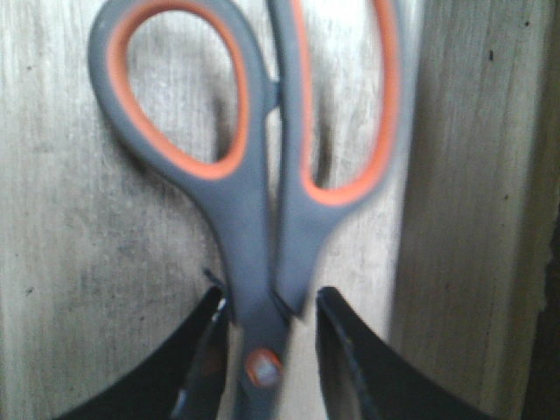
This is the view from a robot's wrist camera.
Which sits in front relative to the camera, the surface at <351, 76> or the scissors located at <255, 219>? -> The scissors located at <255, 219>
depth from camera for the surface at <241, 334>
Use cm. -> 11.2 centimeters
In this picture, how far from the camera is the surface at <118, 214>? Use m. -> 0.136 meters
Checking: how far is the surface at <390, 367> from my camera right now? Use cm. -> 7.9 centimeters
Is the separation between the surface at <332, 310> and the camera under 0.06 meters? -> No
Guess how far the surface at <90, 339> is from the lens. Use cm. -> 13.6 centimeters
